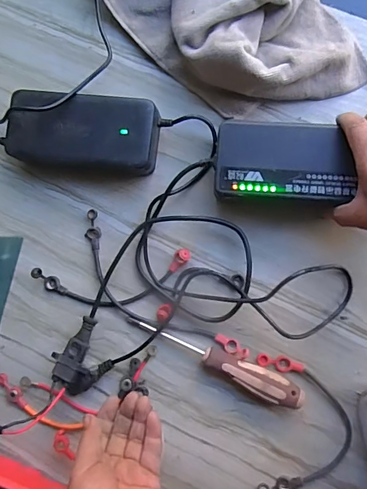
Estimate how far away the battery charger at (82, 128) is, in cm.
48.8
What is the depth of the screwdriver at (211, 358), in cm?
46.2
